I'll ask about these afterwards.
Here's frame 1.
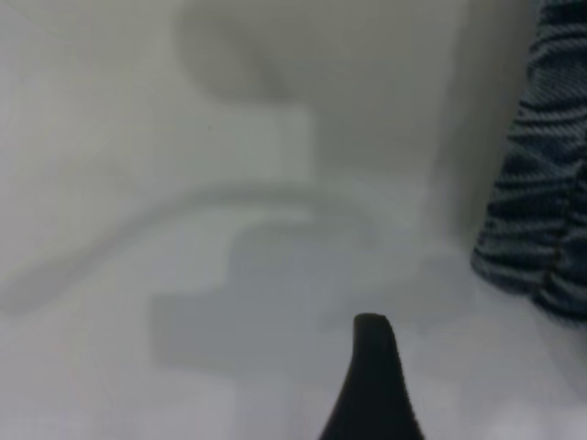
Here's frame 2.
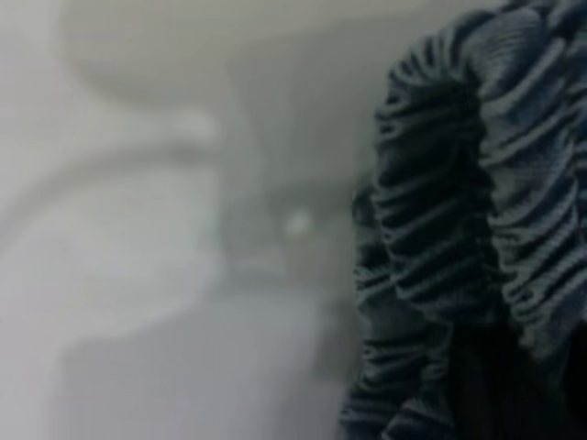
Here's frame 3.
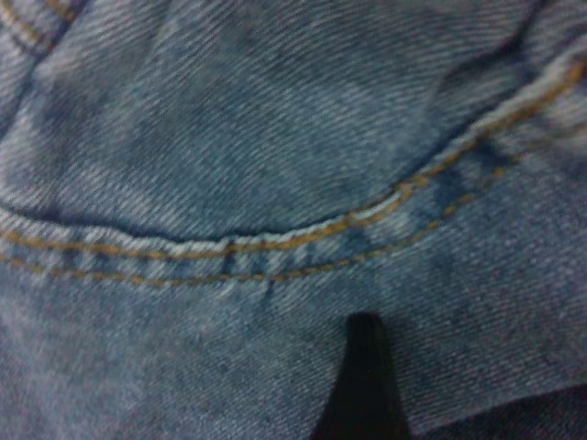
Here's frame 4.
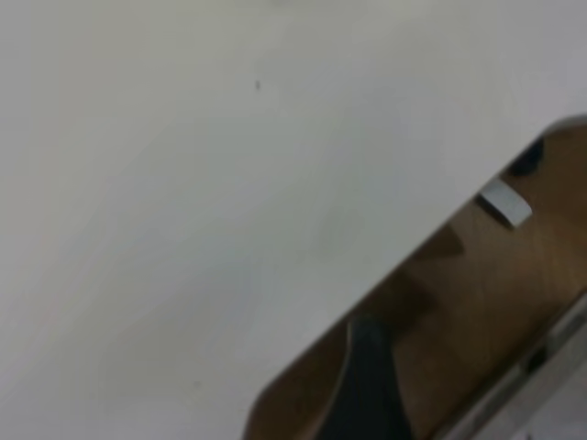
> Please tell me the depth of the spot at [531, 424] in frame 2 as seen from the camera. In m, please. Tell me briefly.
Close to 0.084 m.
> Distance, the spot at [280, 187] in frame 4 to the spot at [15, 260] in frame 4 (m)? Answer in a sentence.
It's about 0.204 m.
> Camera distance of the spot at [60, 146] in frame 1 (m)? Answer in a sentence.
I'd estimate 0.151 m.
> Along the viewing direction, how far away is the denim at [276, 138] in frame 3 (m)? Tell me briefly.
0.117 m from the camera.
